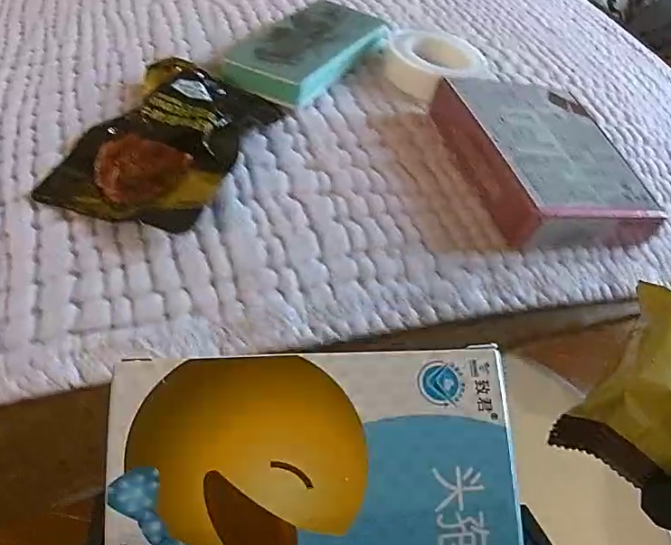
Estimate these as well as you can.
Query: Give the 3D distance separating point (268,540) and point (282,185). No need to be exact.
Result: About 12 centimetres.
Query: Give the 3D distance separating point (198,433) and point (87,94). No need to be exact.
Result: About 16 centimetres.
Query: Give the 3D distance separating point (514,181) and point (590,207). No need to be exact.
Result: About 3 centimetres.
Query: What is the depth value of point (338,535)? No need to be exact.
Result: About 9 centimetres.
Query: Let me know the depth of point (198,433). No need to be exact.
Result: About 10 centimetres.
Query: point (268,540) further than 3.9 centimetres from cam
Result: Yes.
